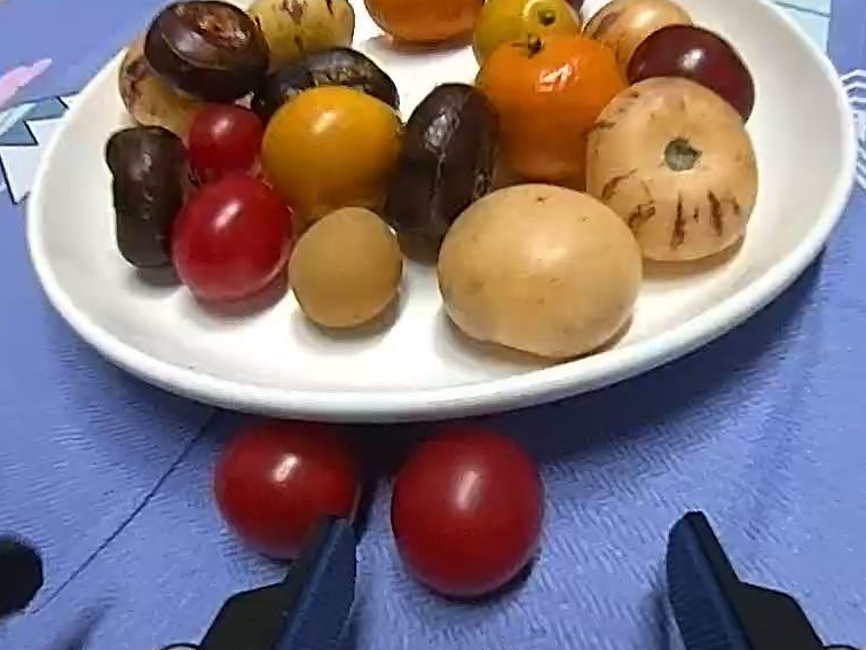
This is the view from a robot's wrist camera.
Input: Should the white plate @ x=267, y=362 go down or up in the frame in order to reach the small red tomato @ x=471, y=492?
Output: down
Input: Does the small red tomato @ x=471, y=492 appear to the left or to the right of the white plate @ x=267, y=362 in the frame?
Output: right
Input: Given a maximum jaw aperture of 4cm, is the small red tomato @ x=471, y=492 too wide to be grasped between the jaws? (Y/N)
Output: N
